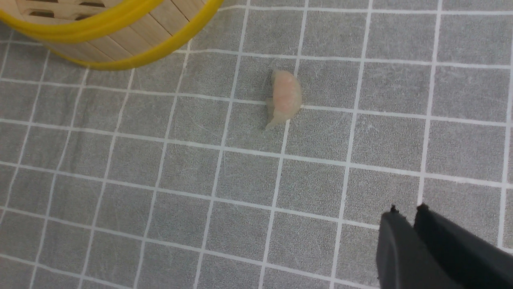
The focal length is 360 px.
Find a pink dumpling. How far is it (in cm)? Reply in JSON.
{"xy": [283, 98], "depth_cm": 26.3}
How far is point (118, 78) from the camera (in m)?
0.322
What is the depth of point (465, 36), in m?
0.255
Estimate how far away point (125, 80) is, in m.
0.320
